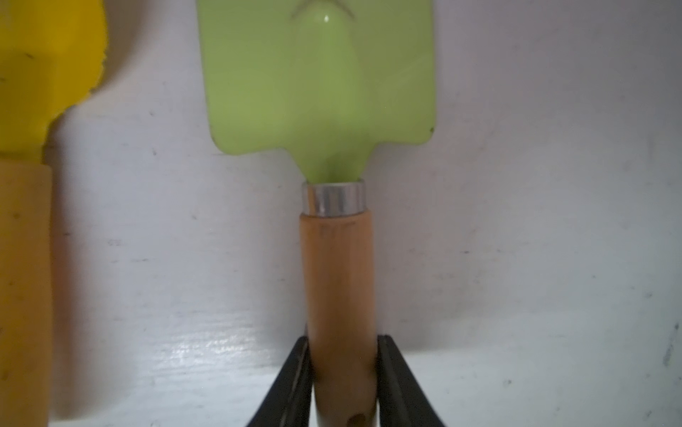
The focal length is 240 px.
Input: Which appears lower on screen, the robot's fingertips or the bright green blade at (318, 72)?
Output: the robot's fingertips
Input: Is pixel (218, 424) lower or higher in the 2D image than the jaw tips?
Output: lower
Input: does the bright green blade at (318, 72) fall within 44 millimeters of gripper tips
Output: no
